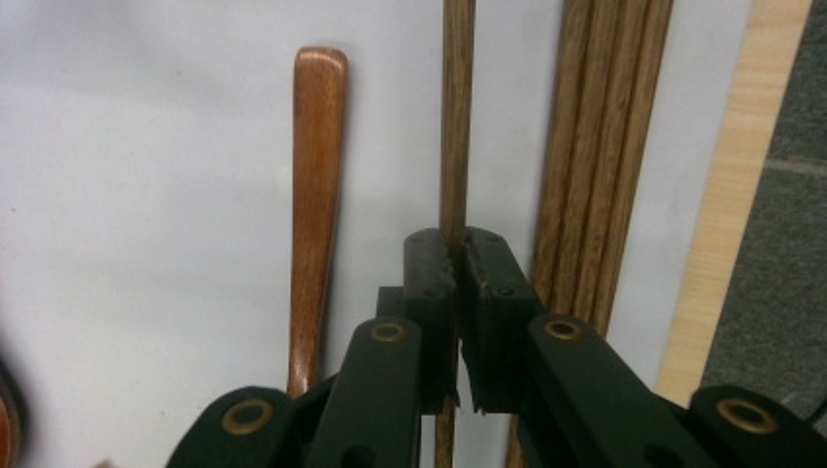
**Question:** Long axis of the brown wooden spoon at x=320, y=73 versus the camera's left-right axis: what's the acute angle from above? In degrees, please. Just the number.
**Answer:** 85

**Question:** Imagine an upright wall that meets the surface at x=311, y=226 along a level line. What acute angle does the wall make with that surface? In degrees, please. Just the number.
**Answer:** 88

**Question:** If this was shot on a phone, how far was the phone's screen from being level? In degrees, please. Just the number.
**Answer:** 11

